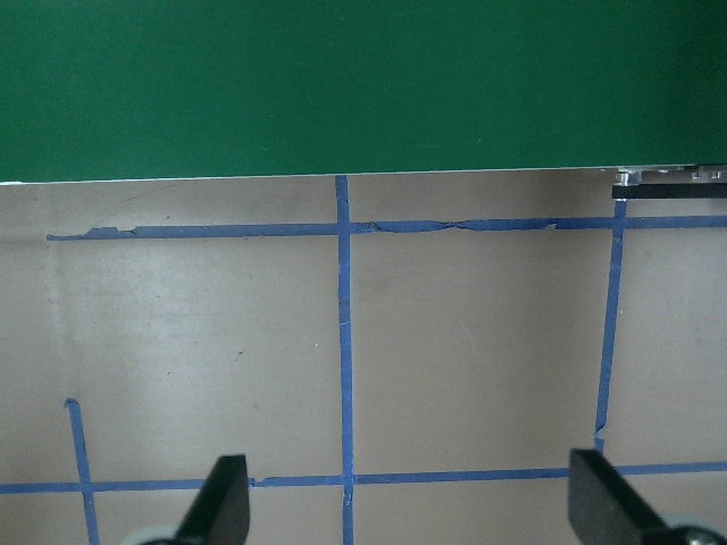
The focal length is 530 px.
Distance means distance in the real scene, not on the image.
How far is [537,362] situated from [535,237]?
0.379 feet

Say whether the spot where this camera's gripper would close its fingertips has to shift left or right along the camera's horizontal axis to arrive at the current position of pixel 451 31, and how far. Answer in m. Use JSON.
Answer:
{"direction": "right", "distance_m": 0.045}

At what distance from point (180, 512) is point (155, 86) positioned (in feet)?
1.27

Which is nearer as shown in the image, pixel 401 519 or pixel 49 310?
pixel 49 310

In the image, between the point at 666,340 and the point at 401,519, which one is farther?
the point at 401,519

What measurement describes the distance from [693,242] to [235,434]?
44.5 cm

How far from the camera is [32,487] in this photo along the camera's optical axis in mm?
494

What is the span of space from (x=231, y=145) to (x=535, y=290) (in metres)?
0.28

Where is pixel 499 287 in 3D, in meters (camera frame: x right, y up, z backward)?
(0.118, -0.013, -0.467)

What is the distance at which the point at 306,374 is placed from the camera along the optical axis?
1.570 ft

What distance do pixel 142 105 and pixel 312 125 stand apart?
0.379 ft

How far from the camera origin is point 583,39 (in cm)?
35.6

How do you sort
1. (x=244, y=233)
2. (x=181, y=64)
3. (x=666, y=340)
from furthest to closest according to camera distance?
(x=666, y=340) > (x=244, y=233) > (x=181, y=64)

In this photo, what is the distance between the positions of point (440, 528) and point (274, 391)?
21.4 cm

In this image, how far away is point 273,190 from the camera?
1.452 ft

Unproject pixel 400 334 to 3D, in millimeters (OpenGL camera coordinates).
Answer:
(31, -55, -473)

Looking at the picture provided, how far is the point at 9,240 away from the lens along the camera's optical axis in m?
0.44

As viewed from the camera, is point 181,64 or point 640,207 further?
point 640,207

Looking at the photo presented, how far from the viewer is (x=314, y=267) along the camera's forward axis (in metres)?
0.46

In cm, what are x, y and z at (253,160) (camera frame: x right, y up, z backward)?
(-7.7, 7.7, -36.5)

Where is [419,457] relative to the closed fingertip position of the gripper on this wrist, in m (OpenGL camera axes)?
(0.039, -0.117, -0.339)

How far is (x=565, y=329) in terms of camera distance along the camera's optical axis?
47.7 cm

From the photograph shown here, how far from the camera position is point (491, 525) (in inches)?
20.37

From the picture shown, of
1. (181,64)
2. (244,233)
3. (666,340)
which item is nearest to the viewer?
(181,64)

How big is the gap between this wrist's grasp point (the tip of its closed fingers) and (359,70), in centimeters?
27.6

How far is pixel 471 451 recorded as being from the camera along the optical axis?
500 millimetres

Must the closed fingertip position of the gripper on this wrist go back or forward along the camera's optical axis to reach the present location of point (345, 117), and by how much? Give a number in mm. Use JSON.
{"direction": "forward", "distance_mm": 201}
